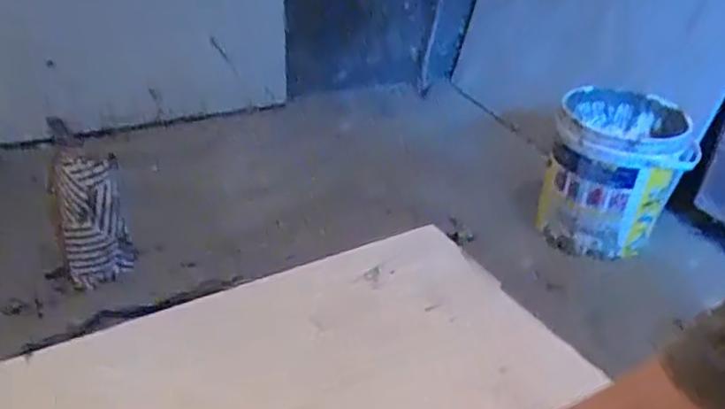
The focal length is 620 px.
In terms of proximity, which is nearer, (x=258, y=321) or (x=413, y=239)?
(x=258, y=321)

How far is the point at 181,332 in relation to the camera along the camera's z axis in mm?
692

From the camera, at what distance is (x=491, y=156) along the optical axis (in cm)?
137.9

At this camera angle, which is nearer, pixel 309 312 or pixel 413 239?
pixel 309 312

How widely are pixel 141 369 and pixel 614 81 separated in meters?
0.834

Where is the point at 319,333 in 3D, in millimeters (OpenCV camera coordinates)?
(-49, 146, 703)

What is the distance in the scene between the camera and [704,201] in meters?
0.901

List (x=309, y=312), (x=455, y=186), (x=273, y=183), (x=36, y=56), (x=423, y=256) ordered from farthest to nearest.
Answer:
(x=455, y=186) > (x=273, y=183) > (x=36, y=56) > (x=423, y=256) > (x=309, y=312)

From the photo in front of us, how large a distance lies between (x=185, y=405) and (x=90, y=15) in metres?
0.484

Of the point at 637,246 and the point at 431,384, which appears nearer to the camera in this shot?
the point at 431,384

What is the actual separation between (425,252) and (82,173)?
43.0cm

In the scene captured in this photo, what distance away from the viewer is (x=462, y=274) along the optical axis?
790mm

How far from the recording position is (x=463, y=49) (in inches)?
55.06

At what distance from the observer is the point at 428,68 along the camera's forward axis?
4.449ft

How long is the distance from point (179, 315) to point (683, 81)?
0.828 metres

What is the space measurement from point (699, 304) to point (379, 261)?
1.384 feet

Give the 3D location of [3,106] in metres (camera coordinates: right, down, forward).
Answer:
(-0.614, -0.167, 1.059)

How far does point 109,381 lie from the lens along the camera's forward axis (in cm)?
61.8

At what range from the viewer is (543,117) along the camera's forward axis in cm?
147.1

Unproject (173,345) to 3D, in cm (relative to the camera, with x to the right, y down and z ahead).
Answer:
(-20.3, 15.2, 66.6)

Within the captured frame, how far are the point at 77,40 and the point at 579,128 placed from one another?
690mm

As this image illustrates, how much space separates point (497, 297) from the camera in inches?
30.00

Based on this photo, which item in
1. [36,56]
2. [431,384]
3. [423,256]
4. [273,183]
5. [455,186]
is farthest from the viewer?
[455,186]
